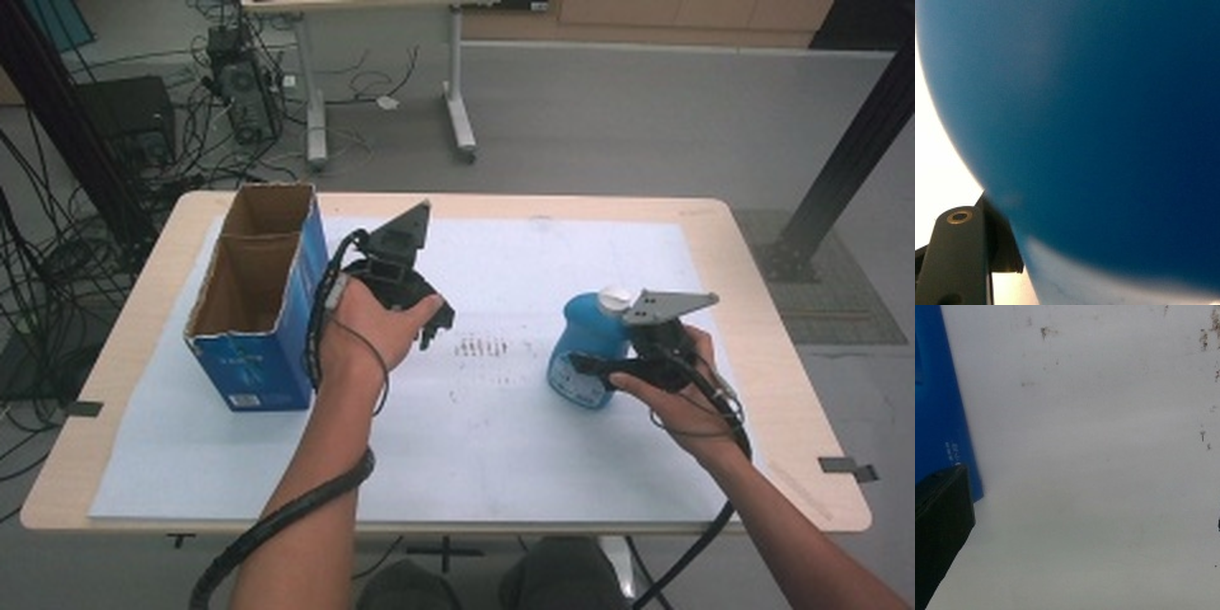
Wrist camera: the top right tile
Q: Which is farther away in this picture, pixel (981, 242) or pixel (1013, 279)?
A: pixel (1013, 279)
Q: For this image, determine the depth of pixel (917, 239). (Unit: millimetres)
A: 171
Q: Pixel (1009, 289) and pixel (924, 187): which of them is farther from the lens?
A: pixel (924, 187)
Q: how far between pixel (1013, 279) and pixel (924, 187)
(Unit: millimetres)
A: 90
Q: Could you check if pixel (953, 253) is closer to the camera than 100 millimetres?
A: Yes.
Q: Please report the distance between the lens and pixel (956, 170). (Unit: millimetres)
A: 201
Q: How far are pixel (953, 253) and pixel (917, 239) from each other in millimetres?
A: 131
